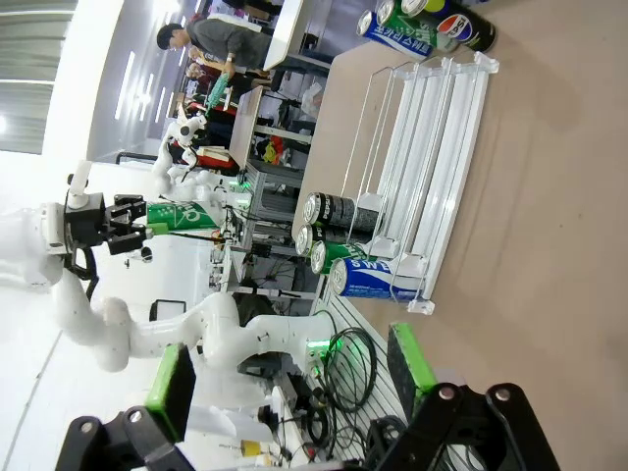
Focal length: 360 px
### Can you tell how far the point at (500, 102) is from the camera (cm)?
40.7 centimetres

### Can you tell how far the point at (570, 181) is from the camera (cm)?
30.9 centimetres

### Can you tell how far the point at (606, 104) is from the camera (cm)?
26.0 centimetres

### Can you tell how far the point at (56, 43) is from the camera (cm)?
275.1 centimetres

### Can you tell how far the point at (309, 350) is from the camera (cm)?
102.9 centimetres

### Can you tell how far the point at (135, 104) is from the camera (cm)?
457.1 centimetres

